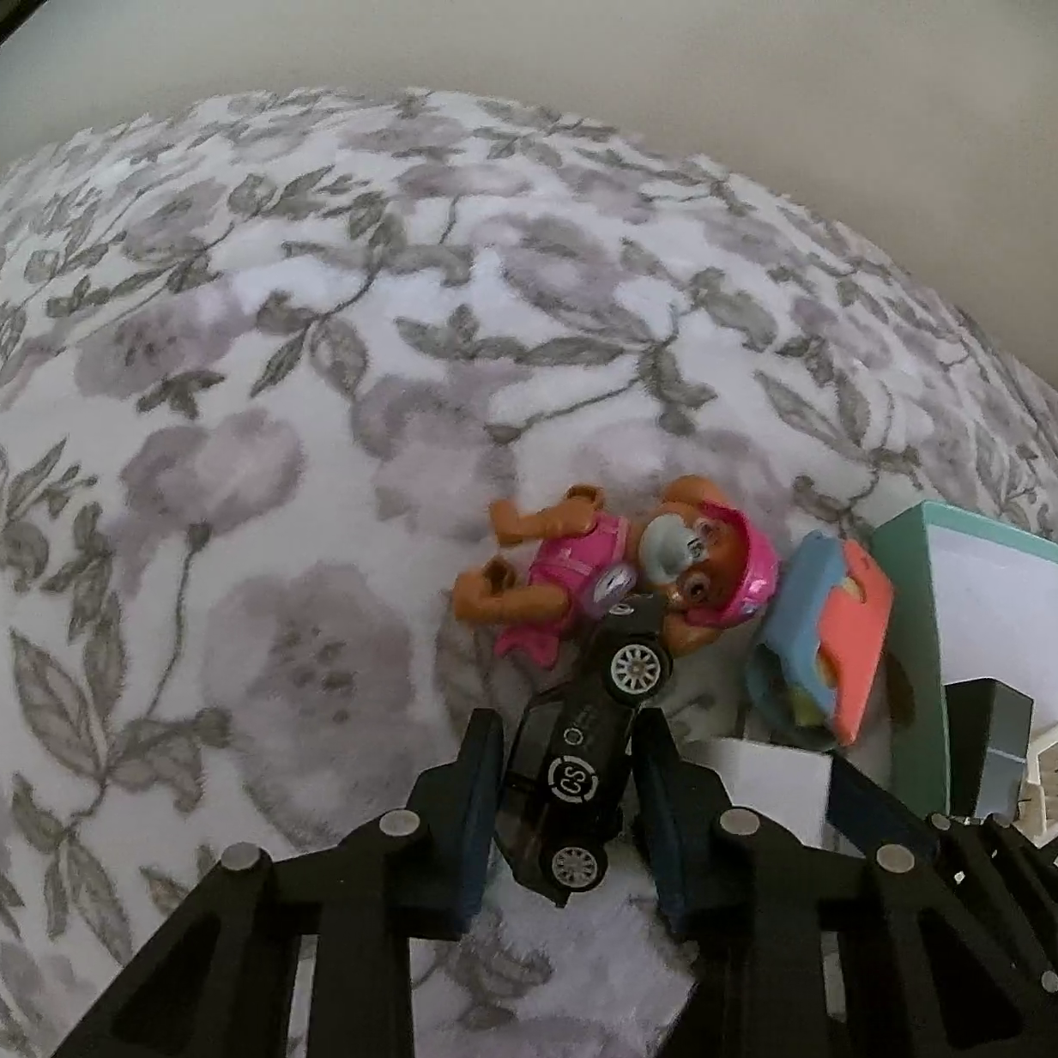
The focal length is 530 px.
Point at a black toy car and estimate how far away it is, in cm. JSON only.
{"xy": [571, 752], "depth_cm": 10.3}
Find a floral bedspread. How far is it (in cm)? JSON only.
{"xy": [213, 385], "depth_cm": 14.3}
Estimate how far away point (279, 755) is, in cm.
11.8
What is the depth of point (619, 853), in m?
0.131
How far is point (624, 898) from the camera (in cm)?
12.7
